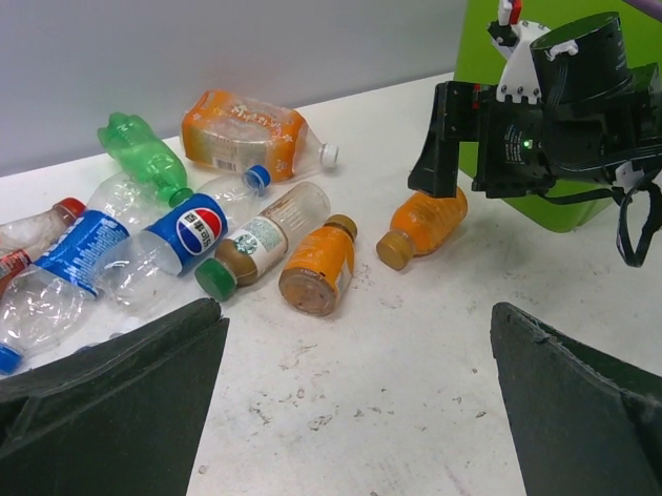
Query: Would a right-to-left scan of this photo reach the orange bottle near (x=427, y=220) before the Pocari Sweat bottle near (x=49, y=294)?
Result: yes
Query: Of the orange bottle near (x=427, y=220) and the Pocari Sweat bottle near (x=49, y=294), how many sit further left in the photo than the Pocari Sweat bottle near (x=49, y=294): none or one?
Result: none
